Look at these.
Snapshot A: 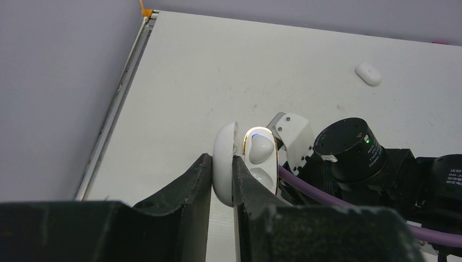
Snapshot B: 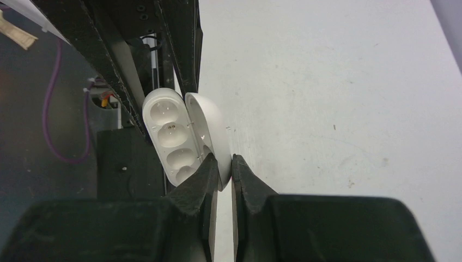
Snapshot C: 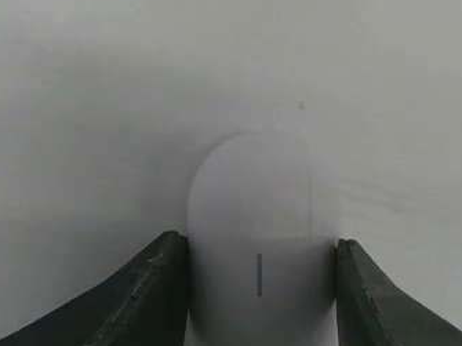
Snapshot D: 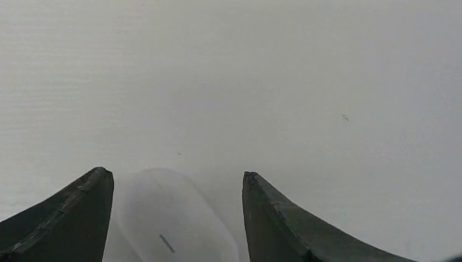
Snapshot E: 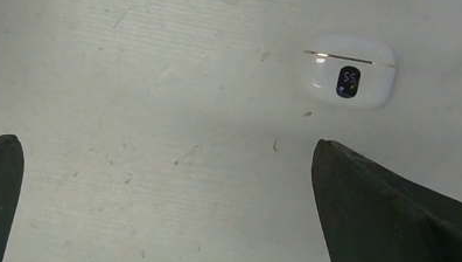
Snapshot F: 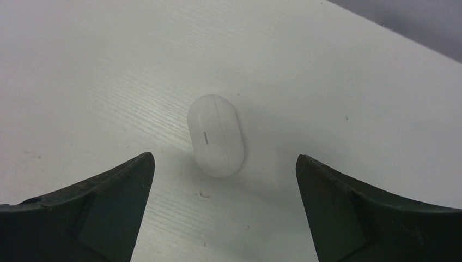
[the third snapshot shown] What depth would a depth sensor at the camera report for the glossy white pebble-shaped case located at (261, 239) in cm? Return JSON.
{"value_cm": 13.8}
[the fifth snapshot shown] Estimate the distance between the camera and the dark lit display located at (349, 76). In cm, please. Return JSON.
{"value_cm": 30.5}
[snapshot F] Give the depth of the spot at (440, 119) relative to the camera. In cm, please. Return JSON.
{"value_cm": 21.3}
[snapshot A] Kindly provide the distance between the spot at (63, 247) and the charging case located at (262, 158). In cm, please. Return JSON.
{"value_cm": 12.6}
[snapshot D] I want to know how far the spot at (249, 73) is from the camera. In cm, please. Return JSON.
{"value_cm": 22.8}
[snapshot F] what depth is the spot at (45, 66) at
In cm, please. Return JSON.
{"value_cm": 20.1}
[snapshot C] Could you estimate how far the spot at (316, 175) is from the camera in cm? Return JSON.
{"value_cm": 15.3}
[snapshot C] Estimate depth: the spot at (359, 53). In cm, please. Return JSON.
{"value_cm": 16.6}
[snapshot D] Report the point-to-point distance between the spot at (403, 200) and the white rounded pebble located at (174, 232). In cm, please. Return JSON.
{"value_cm": 13.0}
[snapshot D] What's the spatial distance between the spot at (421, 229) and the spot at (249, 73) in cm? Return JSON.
{"value_cm": 12.7}
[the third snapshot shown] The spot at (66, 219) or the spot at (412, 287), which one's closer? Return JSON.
{"value": "spot at (66, 219)"}
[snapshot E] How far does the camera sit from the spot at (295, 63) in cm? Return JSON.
{"value_cm": 32.8}
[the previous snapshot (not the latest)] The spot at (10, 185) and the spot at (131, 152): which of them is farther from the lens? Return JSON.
{"value": "spot at (131, 152)"}
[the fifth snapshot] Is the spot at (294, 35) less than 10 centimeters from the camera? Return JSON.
{"value": false}
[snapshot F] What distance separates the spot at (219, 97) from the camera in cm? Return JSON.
{"value_cm": 19.1}
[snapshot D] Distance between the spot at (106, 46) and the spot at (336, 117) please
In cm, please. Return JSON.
{"value_cm": 13.4}
